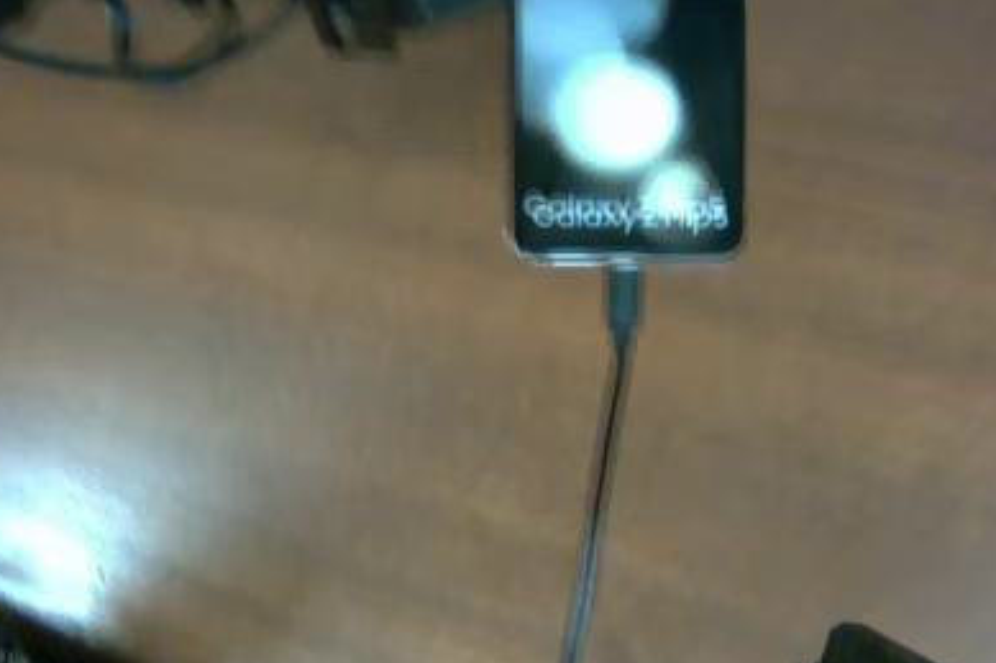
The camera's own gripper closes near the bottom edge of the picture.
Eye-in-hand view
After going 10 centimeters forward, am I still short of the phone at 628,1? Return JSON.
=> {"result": true}
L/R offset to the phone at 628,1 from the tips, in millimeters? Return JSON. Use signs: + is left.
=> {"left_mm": -59}
